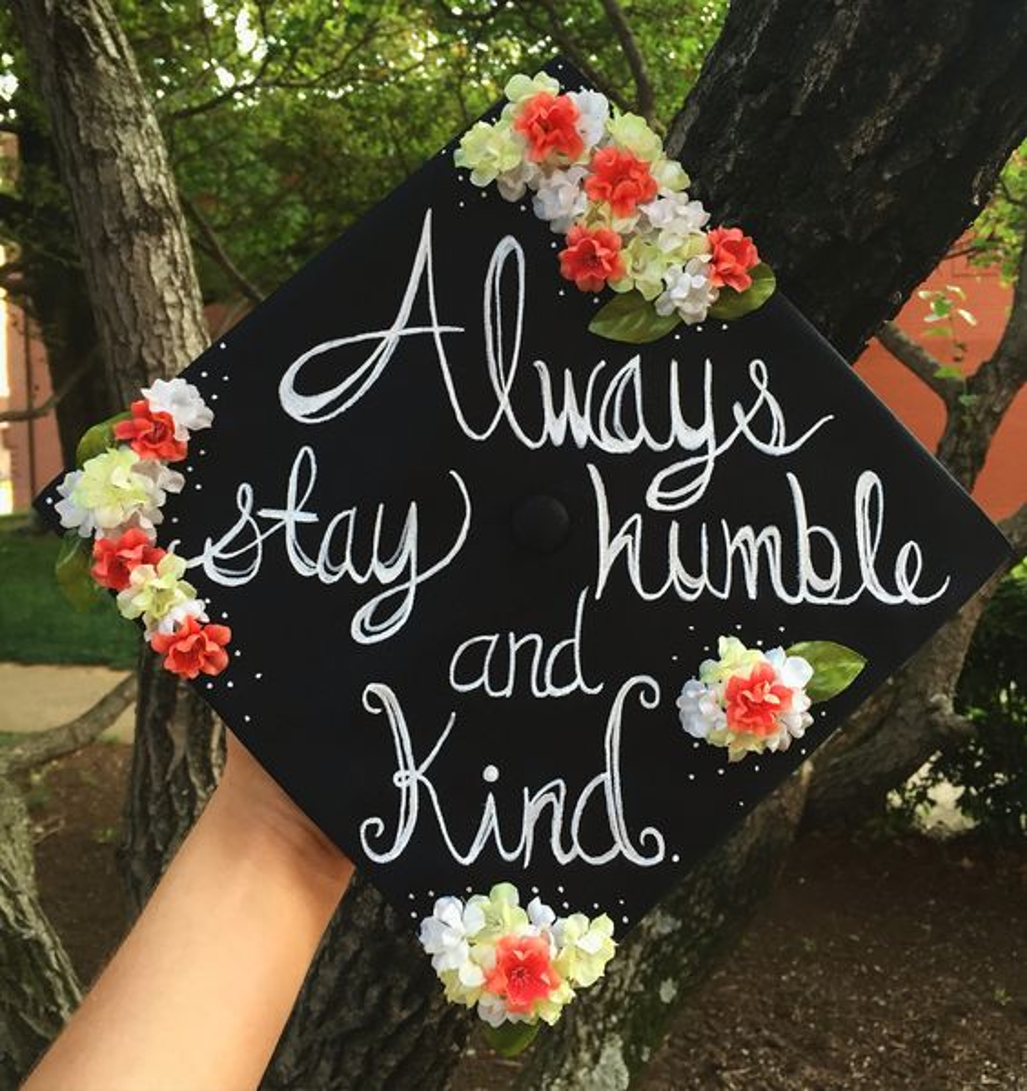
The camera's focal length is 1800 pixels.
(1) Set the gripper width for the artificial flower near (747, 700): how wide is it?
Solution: 1.7 inches.
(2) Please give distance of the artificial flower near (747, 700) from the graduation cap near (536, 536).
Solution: 3.6 inches.
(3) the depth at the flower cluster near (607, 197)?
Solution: 24.4 inches.
